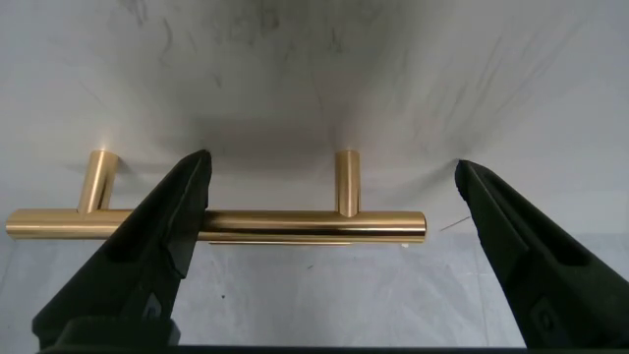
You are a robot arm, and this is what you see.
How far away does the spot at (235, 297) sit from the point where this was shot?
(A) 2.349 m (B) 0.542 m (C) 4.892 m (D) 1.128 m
B
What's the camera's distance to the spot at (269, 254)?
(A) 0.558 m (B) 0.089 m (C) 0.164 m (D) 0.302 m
A
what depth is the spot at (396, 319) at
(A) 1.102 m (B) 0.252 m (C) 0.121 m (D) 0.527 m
D
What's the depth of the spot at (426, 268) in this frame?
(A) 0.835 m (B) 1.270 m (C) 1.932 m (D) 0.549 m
D
